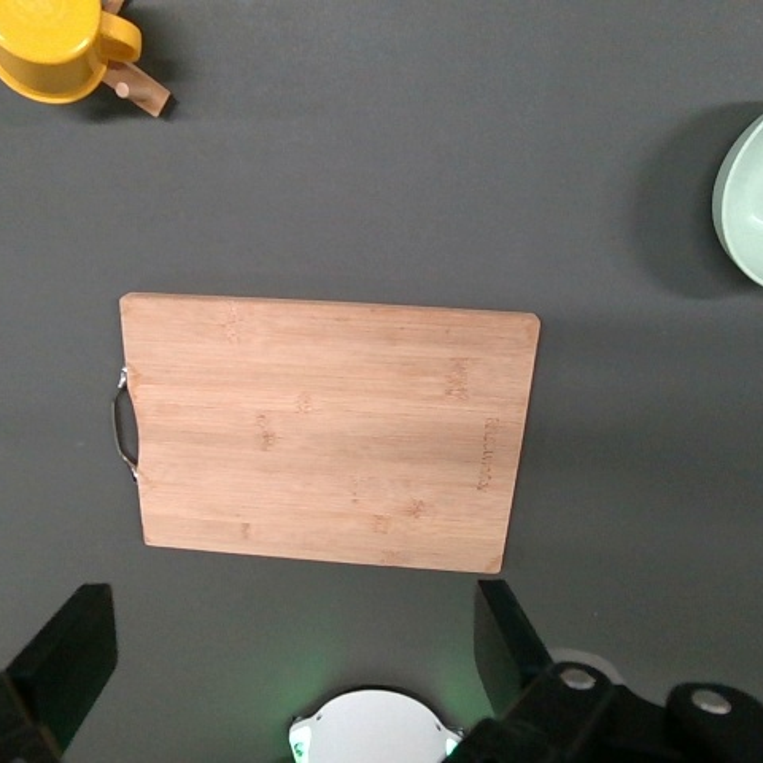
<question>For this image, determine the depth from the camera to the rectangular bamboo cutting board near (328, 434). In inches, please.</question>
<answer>roughly 20.4 inches</answer>
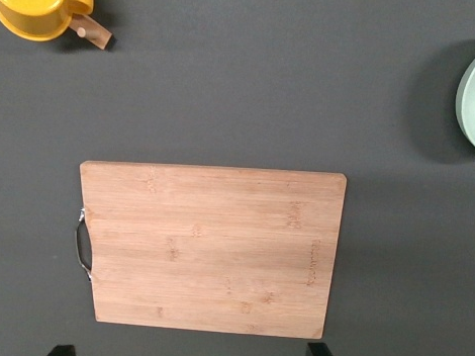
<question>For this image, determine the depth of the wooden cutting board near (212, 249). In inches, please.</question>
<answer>roughly 20.4 inches</answer>
